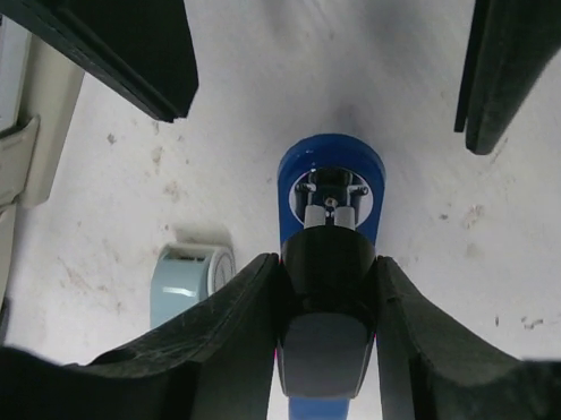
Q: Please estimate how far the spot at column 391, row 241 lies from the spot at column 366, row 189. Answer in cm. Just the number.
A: 5.2
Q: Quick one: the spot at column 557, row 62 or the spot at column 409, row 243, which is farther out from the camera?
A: spot at column 409, row 243
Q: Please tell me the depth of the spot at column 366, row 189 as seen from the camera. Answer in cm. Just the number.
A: 16.2
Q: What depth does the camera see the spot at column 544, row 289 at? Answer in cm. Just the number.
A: 19.8
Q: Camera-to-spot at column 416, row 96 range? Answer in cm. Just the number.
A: 17.4
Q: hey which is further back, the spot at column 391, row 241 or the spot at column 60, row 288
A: spot at column 60, row 288
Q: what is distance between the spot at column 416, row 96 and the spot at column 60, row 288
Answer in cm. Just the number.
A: 20.7
